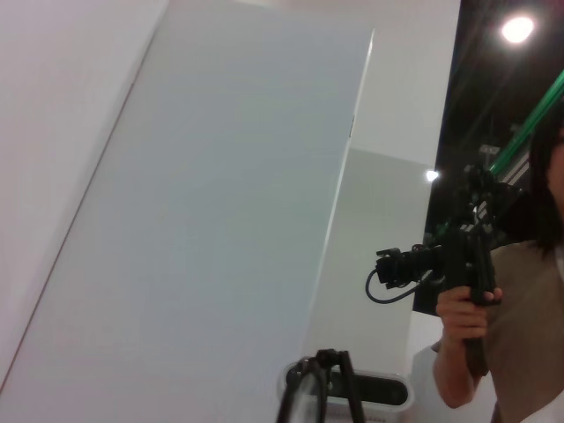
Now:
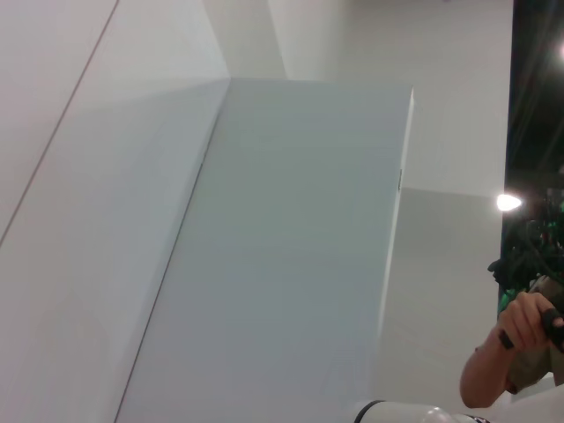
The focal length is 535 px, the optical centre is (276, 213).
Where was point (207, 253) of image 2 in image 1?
[133, 188]
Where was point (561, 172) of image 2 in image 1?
[481, 150]
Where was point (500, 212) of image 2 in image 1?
[430, 182]
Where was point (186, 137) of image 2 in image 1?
[117, 51]
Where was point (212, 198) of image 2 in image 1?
[143, 127]
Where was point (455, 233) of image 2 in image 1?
[385, 199]
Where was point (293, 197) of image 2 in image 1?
[235, 135]
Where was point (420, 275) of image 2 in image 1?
[348, 237]
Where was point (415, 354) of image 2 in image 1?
[336, 315]
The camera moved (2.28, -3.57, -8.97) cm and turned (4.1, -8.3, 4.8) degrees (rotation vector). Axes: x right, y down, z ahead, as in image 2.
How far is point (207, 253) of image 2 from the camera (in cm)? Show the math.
Same point in image 1: (133, 188)
Lens distortion: small
With the camera's turn undone = (133, 188) rotated by (-4.1, 8.3, -4.8) degrees = (213, 235)
Shift in y = 235 - 253 = -18 px
Pixels from centre = 235 - 213 = 22 px
Depth = (focal length · move down - pixels from centre · move ahead) / shift = (535 · (-3.57) - 22 · (-8.97)) / (-18) = (-1909.95 - (-197.34)) / (-18) = -1712.61 / (-18) = 95.1 cm
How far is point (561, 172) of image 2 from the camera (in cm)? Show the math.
Same point in image 1: (481, 150)
Lens distortion: small
With the camera's turn undone = (481, 150) rotated by (-4.1, 8.3, -4.8) degrees = (569, 164)
Shift in x = 569 - 561 = 8 px, too small to triangulate
Estimated depth ≈ 413.1 cm
